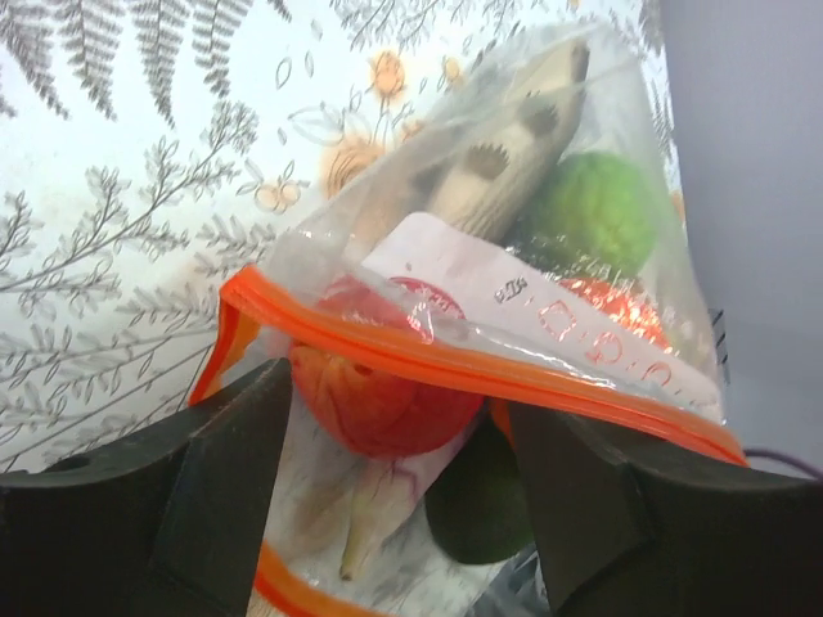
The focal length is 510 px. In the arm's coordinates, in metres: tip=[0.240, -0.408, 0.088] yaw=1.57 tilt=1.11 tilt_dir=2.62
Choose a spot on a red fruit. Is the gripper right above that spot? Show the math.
Red fruit: at (379, 399)
Where the gripper would land: (396, 374)
Gap right in the image ≈ -0.008 m
Gap up in the image ≈ -0.007 m
Image right, in the arm's axes = (cos(yaw), sin(yaw)) = (cos(1.57), sin(1.57)) = (0.001, 1.000)
Image up, in the arm's axes = (-sin(yaw), cos(yaw)) = (-1.000, 0.001)
Move = gap right × image right + gap up × image up = -0.008 × (0.001, 1.000) + (-0.007) × (-1.000, 0.001) = (0.007, -0.008) m
Target = tip + move = (0.240, -0.408) + (0.007, -0.008) = (0.247, -0.416) m
Length of the move = √(0.007² + (-0.008)²) = 0.011 m
Lined up (within 0.02 m)? 0.011 < 0.02, so yes
